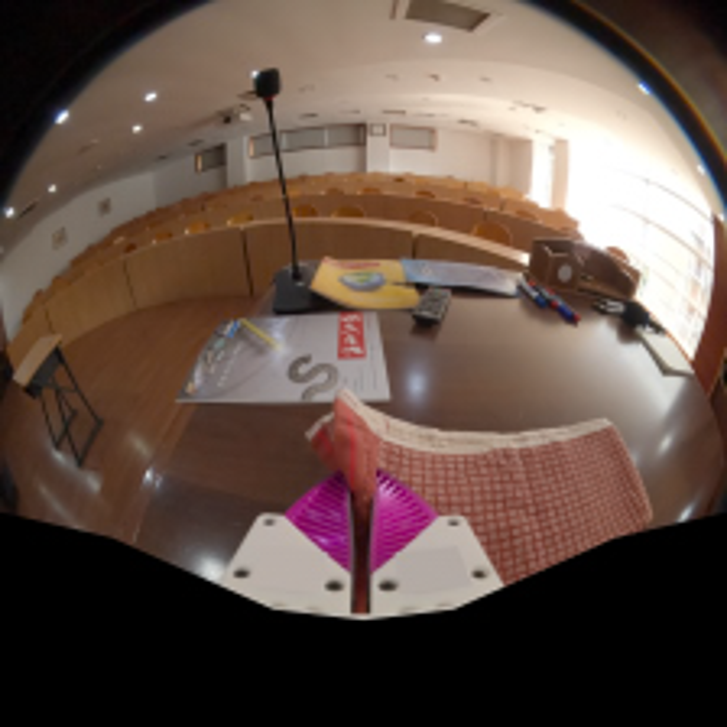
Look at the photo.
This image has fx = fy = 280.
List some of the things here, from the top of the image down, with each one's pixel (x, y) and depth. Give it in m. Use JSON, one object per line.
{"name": "wooden chair", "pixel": [426, 219], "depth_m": 2.338}
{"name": "wooden chair", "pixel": [488, 228], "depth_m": 2.310}
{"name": "yellow book", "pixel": [352, 283], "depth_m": 0.576}
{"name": "black desk microphone", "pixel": [293, 296], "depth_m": 0.499}
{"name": "black remote control", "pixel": [433, 303], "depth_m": 0.479}

